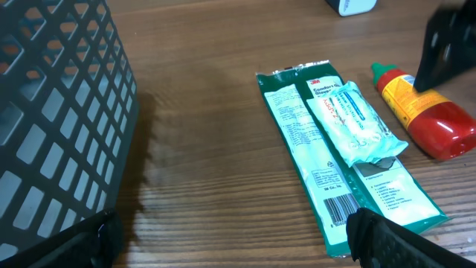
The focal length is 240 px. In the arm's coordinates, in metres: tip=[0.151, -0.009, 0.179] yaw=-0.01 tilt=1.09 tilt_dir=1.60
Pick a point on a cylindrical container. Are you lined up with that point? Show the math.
Cylindrical container: pixel (439, 123)
Going straight down, the gripper lands: below the picture
Error right in the picture ≈ 0.231 m
Error up in the picture ≈ 0.152 m
Picture right, in the arm's axes = (cos(yaw), sin(yaw)) = (cos(-0.01), sin(-0.01)) = (1.000, -0.010)
Picture up, in the arm's axes = (-sin(yaw), cos(yaw)) = (0.010, 1.000)
Move = error right × picture right + error up × picture up = 0.231 × (1.000, -0.010) + 0.152 × (0.010, 1.000) = (0.233, 0.150) m
New position = tip + move = (0.151, -0.009) + (0.233, 0.150) = (0.384, 0.141) m
Length of the move = √(0.233² + 0.150²) = 0.277 m
Lined up (within 0.02 m)? 0.277 ≥ 0.02, so no
